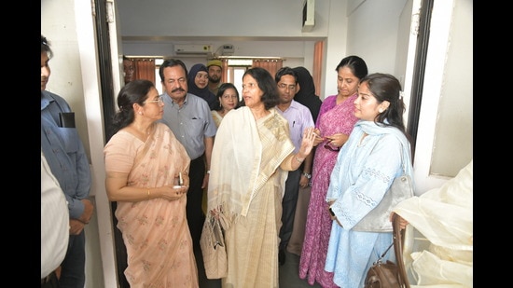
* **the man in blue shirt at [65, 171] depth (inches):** 61.2
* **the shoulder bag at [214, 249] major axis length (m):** 0.372
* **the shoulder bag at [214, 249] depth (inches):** 82.1
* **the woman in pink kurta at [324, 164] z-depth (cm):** 227.5
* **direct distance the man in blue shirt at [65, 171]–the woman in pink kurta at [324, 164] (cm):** 149.5
